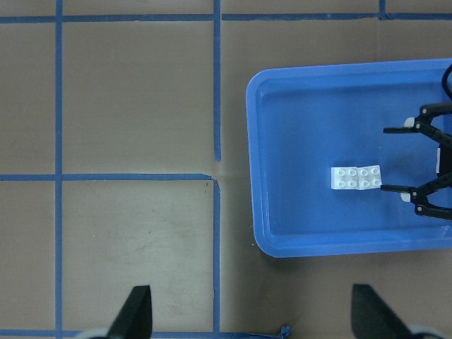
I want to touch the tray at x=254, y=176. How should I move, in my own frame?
I'd say 23 millimeters to the right, 15 millimeters up and 303 millimeters forward.
